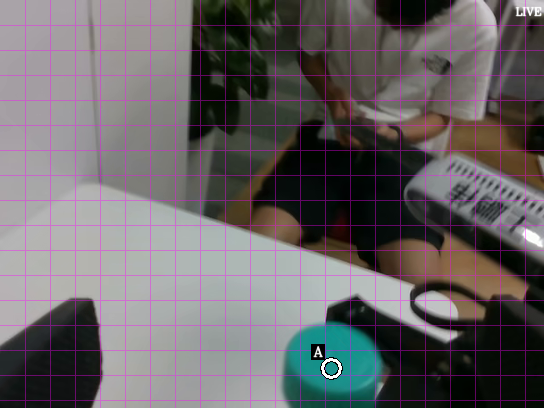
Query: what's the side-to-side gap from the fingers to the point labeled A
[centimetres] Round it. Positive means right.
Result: 1
